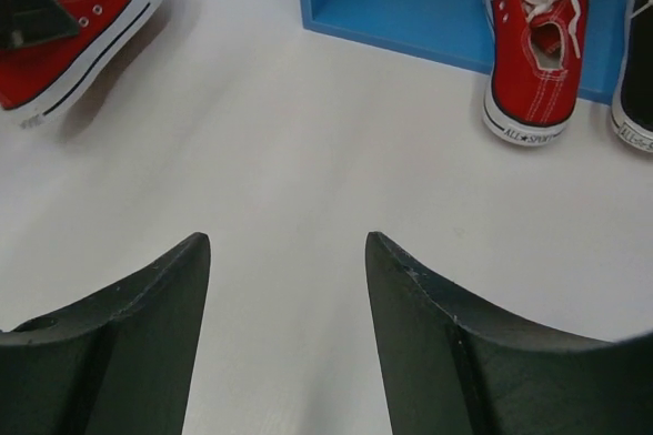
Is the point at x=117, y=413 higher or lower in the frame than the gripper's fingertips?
lower
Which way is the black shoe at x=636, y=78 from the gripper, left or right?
right
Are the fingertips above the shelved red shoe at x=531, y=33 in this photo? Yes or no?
no
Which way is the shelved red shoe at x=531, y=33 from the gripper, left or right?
right
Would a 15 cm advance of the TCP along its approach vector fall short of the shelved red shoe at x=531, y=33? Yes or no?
yes
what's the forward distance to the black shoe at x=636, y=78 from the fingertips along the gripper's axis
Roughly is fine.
18 cm
